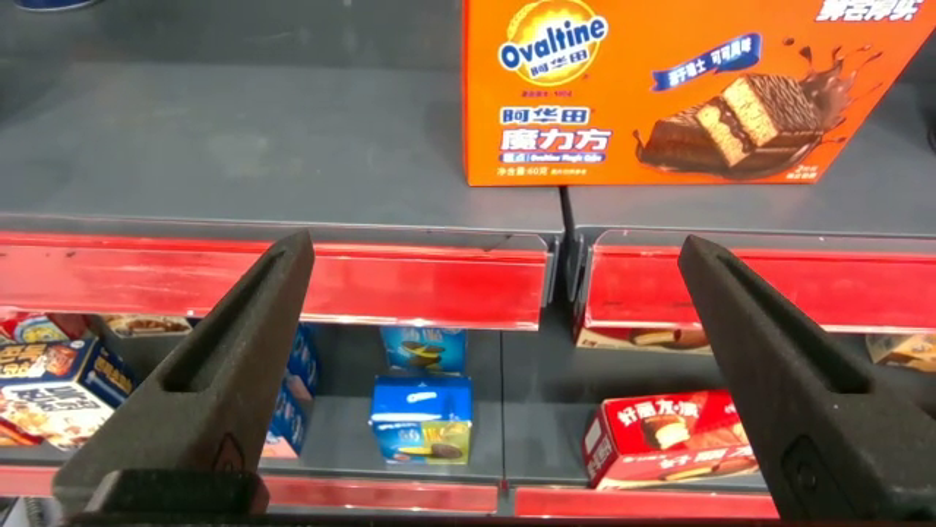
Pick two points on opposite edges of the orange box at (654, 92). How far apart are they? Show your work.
True size ≈ 17.4 cm
Edge pixels: (462, 92), (885, 92)
Size in pixels = 885 − 462 = 423 px
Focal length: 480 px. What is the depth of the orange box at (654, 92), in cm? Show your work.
Depth = focal length × true size ÷ size in pixels = 480 × 17.4 ÷ 423 = 19.7 cm
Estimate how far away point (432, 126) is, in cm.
26.3
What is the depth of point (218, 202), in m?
0.227
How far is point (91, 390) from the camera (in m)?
0.461
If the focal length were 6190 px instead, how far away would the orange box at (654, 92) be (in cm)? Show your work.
Depth = focal length × true size ÷ size in pixels = 6190 × 17.4 ÷ 423 = 254.6 cm
